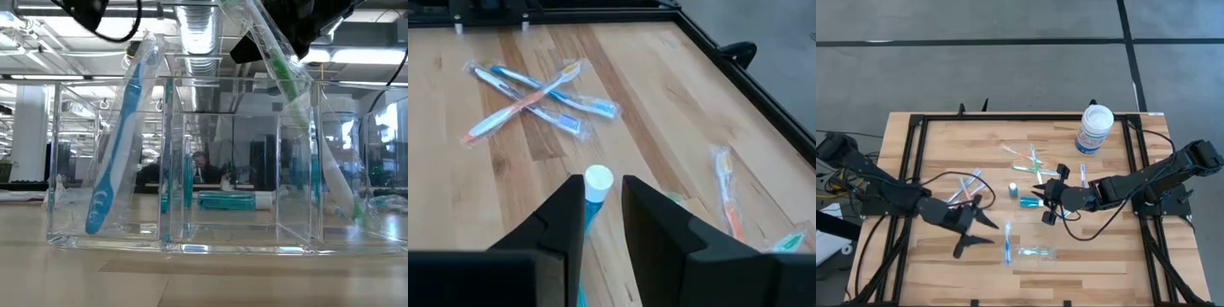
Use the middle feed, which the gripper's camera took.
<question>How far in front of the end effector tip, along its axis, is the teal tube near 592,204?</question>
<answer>about 116 millimetres</answer>
